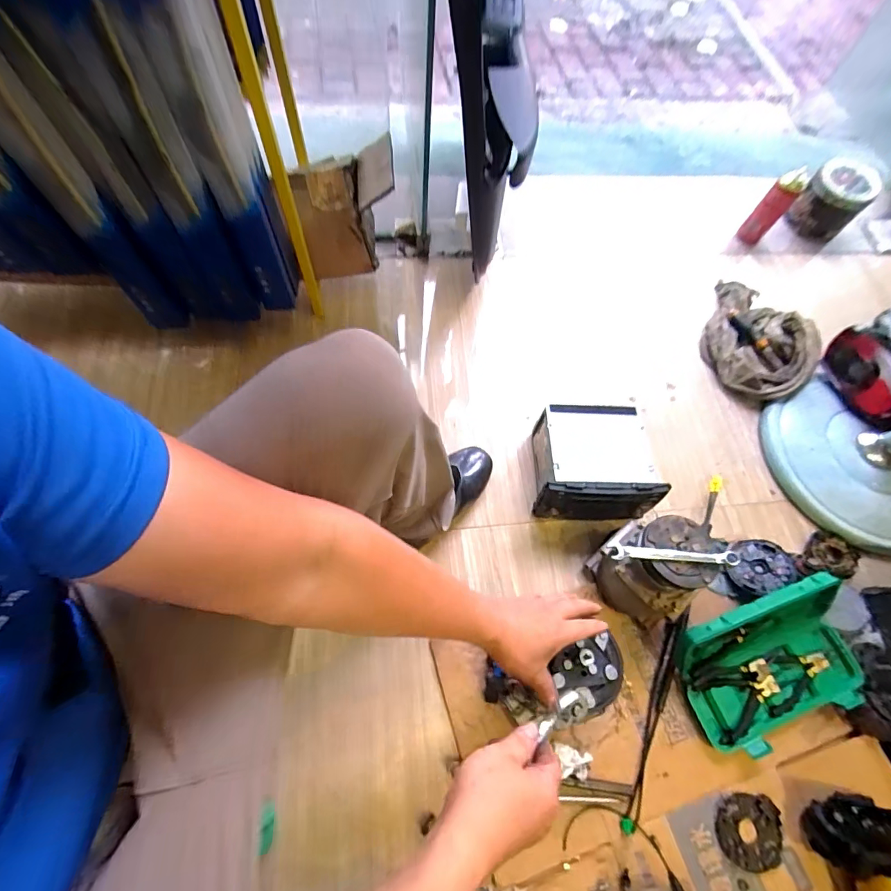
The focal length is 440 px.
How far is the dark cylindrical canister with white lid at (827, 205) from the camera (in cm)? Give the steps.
Opposite edges: (795, 233), (868, 165)
Physical size ≈ 28.0 cm
Size in pixels = √((868 − 795)² + (233 − 165)²) = 100 px
Distance from the camera = focal length × physical size / size in pixels = 440 × 28.0 / 100 = 123.2 cm
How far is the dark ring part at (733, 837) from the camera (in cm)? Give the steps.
Opposite edges: (748, 793), (748, 872)
Physical size ≈ 11.6 cm
Size in pixels = 872 − 793 = 79 px
Distance from the camera = focal length × physical size / size in pixels = 440 × 11.6 / 79 = 64.6 cm
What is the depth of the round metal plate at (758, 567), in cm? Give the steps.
Opposite edges: (730, 585), (794, 558)
Physical size ≈ 12.4 cm
Size in pixels = √((794 − 730)² + (585 − 558)²) = 69 px
Distance from the camera = focal length × physical size / size in pixels = 440 × 12.4 / 69 = 79.1 cm
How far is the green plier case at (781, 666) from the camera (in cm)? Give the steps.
Opposite edges: (693, 716), (851, 649)
Physical size ≈ 27.1 cm
Size in pixels = √((851 − 693)² + (716 − 649)²) = 172 px
Distance from the camera = focal length × physical size / size in pixels = 440 × 27.1 / 172 = 69.3 cm
